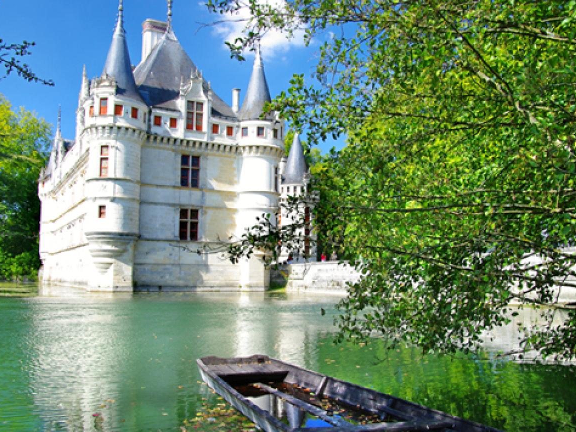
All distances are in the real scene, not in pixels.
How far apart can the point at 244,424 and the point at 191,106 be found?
87.1 ft

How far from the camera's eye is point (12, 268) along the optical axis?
42421 millimetres

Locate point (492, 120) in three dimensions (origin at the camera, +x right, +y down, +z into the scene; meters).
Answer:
(1.51, -0.71, 4.33)

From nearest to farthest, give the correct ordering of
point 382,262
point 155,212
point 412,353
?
1. point 382,262
2. point 412,353
3. point 155,212

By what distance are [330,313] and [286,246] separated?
13.8 m

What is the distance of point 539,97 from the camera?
3419mm

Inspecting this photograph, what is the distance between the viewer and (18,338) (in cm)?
1121

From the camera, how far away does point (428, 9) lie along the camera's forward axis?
3.58 meters

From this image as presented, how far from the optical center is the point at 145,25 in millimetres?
37235

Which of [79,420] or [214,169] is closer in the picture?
[79,420]

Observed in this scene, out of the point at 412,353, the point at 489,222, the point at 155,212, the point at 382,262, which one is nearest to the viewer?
the point at 489,222

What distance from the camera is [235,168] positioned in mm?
31431

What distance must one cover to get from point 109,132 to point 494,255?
25.6 meters

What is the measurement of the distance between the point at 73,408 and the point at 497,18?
17.7 feet

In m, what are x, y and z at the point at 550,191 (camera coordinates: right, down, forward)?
(1.51, -0.14, 3.37)

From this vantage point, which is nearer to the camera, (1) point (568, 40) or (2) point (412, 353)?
(1) point (568, 40)

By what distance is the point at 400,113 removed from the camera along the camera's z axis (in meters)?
4.55

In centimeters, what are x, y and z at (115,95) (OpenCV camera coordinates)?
(-800, -557, 2732)

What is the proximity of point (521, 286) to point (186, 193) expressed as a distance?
86.9 ft

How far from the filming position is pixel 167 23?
3528cm

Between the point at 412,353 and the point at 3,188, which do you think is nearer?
the point at 412,353

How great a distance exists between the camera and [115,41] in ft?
94.7

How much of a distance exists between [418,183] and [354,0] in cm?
167
